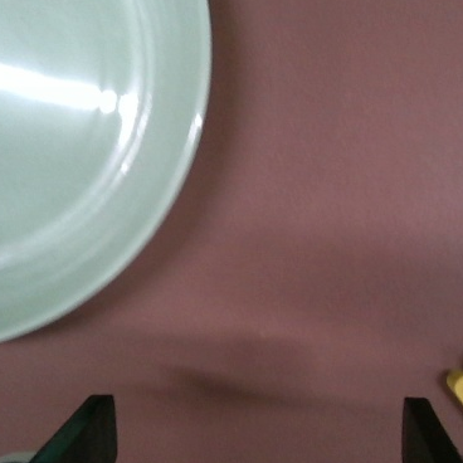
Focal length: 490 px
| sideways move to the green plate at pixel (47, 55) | Left 76 mm |
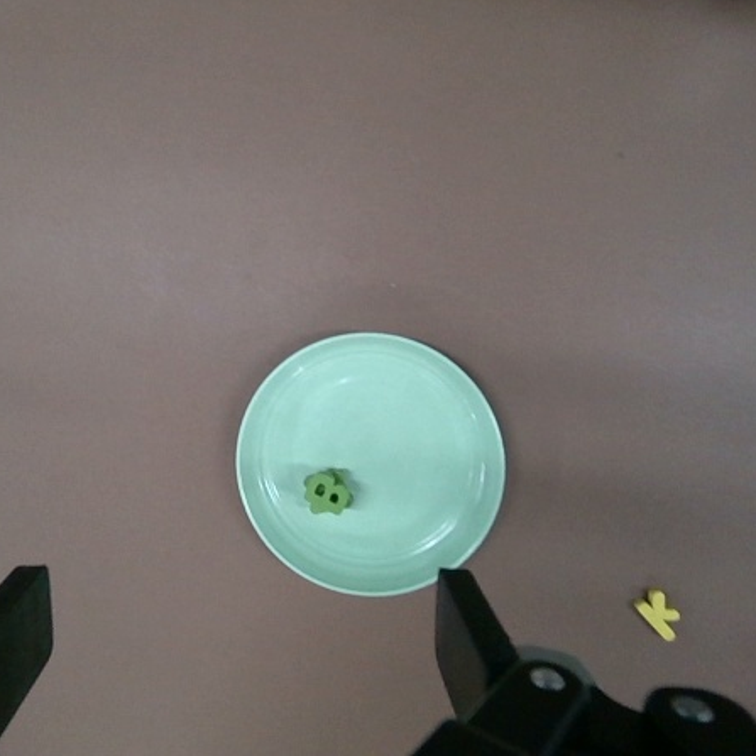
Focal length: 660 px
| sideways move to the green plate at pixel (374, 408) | Right 79 mm |
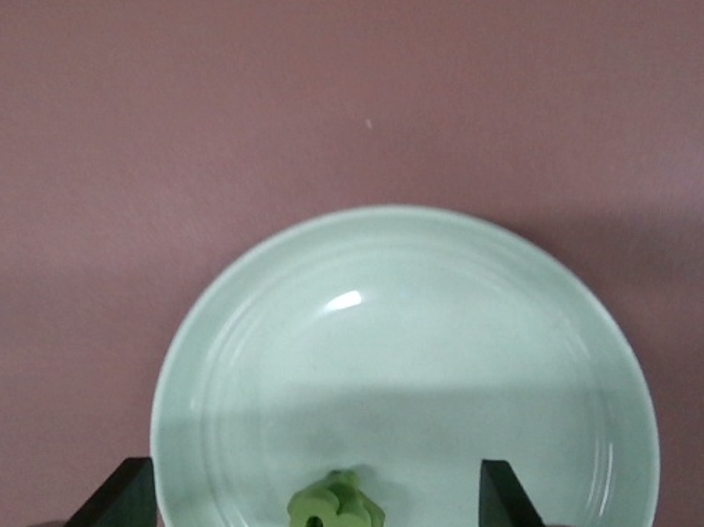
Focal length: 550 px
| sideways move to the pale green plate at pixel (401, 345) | Right 32 mm |
